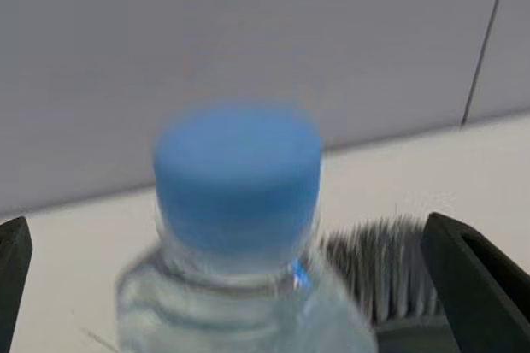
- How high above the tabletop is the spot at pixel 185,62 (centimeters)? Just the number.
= 9.1
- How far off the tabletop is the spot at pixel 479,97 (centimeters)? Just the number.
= 2.6
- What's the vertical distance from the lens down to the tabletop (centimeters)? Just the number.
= 22.4
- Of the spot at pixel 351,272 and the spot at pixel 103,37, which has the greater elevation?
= spot at pixel 103,37
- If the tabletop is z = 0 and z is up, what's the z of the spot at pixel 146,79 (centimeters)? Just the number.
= 8.3
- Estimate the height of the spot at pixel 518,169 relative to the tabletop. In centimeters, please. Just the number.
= 0.0
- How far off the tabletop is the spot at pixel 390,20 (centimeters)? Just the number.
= 10.0
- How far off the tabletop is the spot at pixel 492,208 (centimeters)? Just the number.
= 0.0
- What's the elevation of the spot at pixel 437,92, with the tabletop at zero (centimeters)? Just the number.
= 3.7
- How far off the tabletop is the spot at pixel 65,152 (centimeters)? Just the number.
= 4.1
